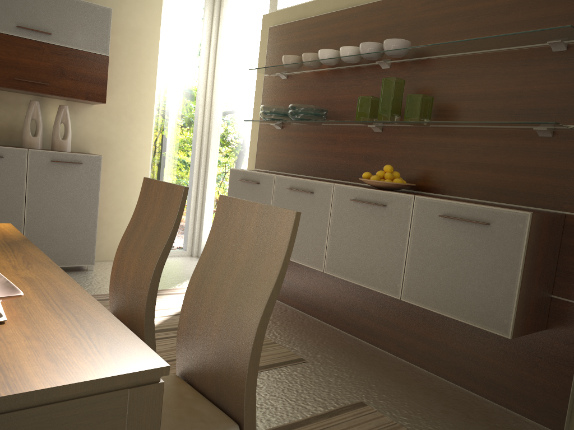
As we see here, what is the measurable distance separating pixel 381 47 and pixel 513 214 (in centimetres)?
140

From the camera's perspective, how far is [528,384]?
8.10 feet

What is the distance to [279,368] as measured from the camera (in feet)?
9.05

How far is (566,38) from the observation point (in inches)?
89.7

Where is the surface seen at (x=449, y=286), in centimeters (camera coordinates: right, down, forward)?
(80, 35, 244)

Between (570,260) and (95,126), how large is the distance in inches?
154

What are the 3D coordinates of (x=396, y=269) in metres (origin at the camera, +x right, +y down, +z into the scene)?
(0.59, 0.30, 2.70)

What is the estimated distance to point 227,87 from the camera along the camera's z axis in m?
5.06

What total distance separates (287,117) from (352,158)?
631 mm

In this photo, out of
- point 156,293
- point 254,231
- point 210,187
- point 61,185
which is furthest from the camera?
point 210,187

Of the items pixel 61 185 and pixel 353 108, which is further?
pixel 61 185

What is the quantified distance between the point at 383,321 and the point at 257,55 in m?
2.77

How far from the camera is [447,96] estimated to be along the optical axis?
113 inches

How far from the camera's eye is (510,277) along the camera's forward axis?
2.20 m

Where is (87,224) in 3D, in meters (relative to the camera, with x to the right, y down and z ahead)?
(-1.72, 0.08, 4.28)

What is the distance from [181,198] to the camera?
5.55 ft

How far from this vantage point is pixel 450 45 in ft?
8.53

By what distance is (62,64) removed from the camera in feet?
13.0

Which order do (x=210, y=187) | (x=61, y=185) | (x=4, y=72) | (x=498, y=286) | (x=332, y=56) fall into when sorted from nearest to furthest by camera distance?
1. (x=498, y=286)
2. (x=332, y=56)
3. (x=4, y=72)
4. (x=61, y=185)
5. (x=210, y=187)

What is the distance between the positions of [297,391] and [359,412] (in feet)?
1.09

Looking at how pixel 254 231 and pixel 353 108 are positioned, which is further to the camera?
pixel 353 108

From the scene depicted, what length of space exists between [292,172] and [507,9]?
1904 millimetres

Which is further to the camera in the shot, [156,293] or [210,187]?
[210,187]
